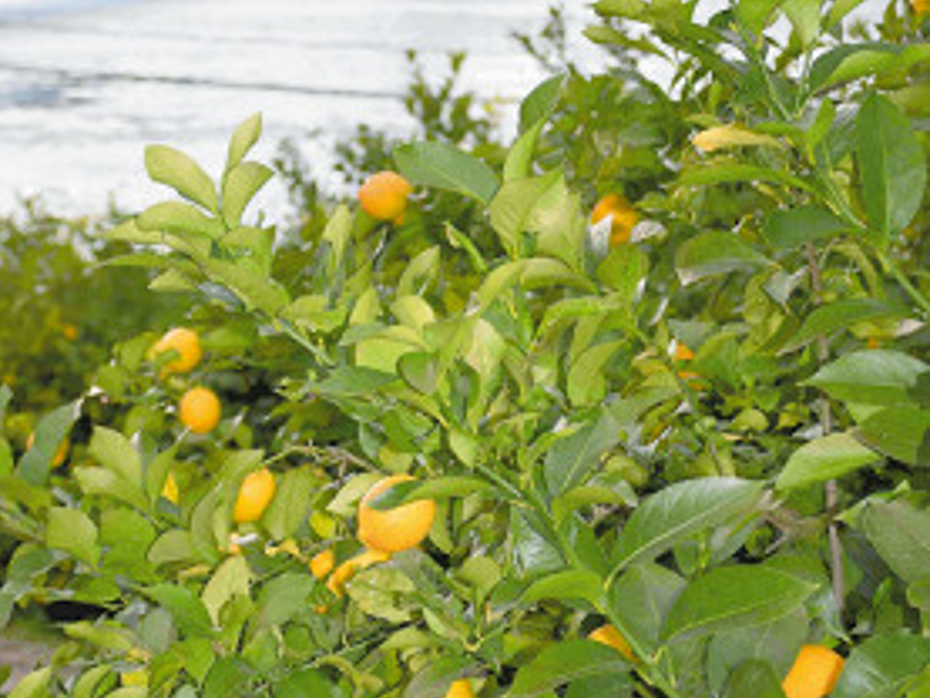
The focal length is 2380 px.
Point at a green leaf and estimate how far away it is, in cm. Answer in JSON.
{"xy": [683, 515], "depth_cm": 155.1}
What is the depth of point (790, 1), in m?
1.68
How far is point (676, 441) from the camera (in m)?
2.02
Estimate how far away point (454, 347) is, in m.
1.62
